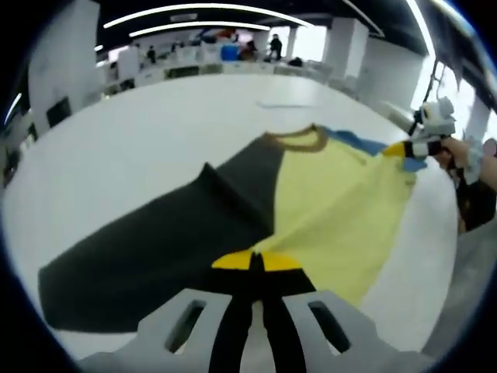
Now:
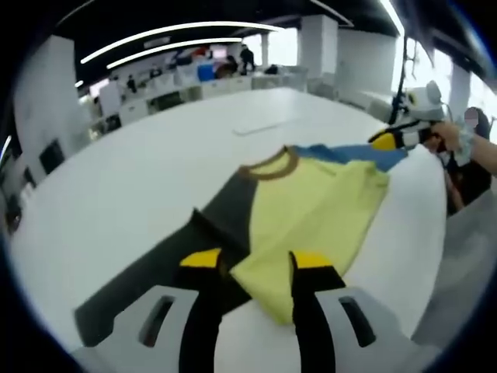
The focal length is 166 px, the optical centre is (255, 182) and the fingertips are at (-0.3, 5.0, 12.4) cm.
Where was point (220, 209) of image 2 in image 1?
[238, 171]
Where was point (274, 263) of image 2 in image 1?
[303, 248]
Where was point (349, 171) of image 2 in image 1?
[378, 161]
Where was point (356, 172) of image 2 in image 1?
[385, 164]
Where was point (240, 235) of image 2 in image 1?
[261, 205]
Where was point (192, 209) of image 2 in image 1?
[204, 164]
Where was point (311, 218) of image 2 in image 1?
[343, 203]
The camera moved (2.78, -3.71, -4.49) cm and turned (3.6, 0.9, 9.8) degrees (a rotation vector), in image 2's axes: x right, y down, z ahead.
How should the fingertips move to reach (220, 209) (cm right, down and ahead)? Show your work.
Match in image 1: (238, 171)
Lens distortion: small
Corrected for the turn = (238, 171) rotated by (-3.6, -0.9, -9.8) degrees = (235, 185)
Shift in y = 185 - 209 = -24 px
Pixels from centre = 185 - 182 = 3 px
Depth = (focal length * move down - pixels from centre * move ahead) / shift = (166 * (-3.71) - 3 * (-4.49)) / (-24) = (-615.86 - (-13.47)) / (-24) = -602.39 / (-24) = 25.1 cm
Right of the camera: about -5.4 cm
Down from the camera: about 4.2 cm
From the fingertips = (right, down, depth) - fingertips = (-5.4, 4.2, 25.1) - (-0.3, 5.0, 12.4) = (-5.1, -0.8, 12.7) cm
Would the fingertips close on that exact spot? no
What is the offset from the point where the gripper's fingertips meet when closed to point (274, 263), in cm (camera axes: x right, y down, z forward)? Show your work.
Match in image 1: (303, 248)
Lens distortion: small
Corrected for the turn = (303, 248) rotated by (-3.6, -0.9, -9.8) degrees = (313, 251)
Shift in x = 313 - 274 = 39 px
Pixels from centre = 313 - 255 = 58 px
Depth = (focal length * move right - pixels from centre * move ahead) / shift = (166 * 2.78 - 58 * (-4.49)) / 39 = (461.48 - (-260.42)) / 39 = 721.9 / 39 = 18.5 cm
Right of the camera: about 2.4 cm
Down from the camera: about 9.9 cm
From the fingertips = (right, down, depth) - fingertips = (2.4, 9.9, 18.5) - (-0.3, 5.0, 12.4) = (2.7, 4.9, 6.1) cm
Would the fingertips close on that exact spot? no
